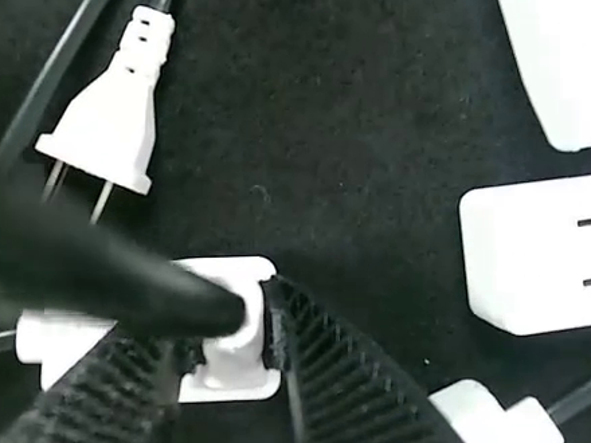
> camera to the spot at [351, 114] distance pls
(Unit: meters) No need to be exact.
0.14 meters.
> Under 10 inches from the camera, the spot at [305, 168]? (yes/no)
Yes.
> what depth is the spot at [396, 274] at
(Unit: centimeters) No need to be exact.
14 centimeters.
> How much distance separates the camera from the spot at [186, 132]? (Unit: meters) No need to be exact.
0.14 meters.
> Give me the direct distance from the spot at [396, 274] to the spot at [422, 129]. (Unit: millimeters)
34 millimeters.
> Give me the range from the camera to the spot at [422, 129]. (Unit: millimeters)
138 millimeters.
